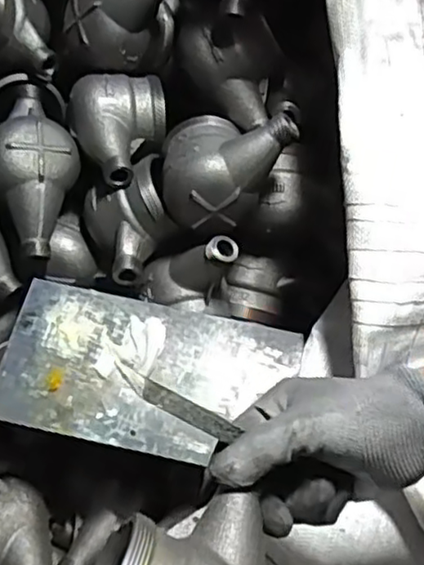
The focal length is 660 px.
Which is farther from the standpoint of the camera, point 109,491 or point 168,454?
point 109,491

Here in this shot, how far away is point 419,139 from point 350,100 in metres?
0.060

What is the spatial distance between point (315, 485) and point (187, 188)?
261 mm

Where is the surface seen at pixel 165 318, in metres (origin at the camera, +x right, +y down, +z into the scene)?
(-0.039, 0.030, 0.568)

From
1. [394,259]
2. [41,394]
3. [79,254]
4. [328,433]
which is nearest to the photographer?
[328,433]

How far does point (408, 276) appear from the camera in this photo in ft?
1.573

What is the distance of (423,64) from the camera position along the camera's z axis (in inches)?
18.89

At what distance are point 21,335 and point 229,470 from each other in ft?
0.884

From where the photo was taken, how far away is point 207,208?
21.32 inches

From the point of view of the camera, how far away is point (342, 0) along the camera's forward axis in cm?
48.1

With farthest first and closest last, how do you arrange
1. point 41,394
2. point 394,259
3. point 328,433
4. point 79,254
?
point 79,254 → point 41,394 → point 394,259 → point 328,433

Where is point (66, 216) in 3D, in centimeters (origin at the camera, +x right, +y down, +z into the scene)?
(-13.4, -6.2, 61.0)

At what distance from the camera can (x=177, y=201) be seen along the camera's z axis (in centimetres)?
55.0

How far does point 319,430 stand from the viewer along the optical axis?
1.148ft

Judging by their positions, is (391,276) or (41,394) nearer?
(391,276)

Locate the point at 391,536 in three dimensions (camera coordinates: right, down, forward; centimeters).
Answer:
(13.5, 18.9, 50.7)

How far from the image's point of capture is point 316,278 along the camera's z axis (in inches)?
24.97

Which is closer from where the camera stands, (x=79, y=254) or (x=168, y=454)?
(x=168, y=454)

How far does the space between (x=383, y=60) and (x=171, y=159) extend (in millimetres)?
190

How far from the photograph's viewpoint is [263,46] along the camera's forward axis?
0.549m

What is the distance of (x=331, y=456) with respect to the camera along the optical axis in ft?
1.163

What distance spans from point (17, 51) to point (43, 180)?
0.450 ft

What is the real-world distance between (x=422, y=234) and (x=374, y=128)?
0.285 ft
